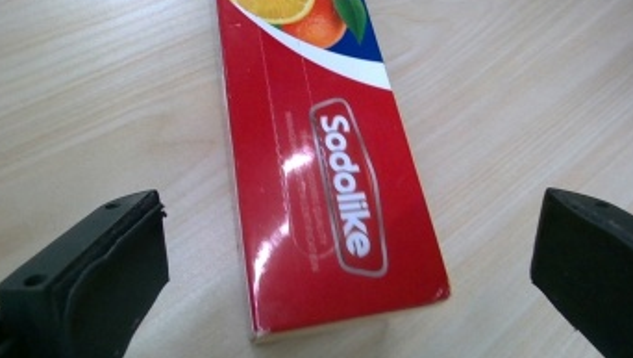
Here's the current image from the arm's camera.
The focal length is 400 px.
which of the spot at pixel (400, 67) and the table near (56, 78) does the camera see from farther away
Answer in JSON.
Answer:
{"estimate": "spot at pixel (400, 67)"}
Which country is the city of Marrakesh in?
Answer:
Morocco
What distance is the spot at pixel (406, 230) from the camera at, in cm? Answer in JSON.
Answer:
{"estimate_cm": 12.3}
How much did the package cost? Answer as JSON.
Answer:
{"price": null, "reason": "can't tell from the photo"}
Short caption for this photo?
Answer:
Red Sodolike box between gripper fingers
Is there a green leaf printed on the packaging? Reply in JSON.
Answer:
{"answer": "yes"}
